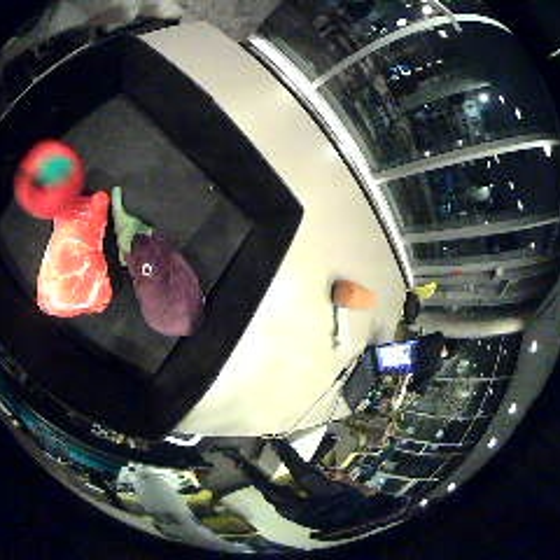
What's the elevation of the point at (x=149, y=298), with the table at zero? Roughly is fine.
0.08 m
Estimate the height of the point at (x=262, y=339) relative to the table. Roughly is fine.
0.00 m
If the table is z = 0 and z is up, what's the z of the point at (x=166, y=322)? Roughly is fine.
0.08 m
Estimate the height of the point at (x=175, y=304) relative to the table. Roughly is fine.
0.09 m
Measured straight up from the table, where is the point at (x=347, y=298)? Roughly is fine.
0.06 m
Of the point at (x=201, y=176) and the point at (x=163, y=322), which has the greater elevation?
the point at (x=163, y=322)
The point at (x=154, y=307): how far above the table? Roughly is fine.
0.08 m
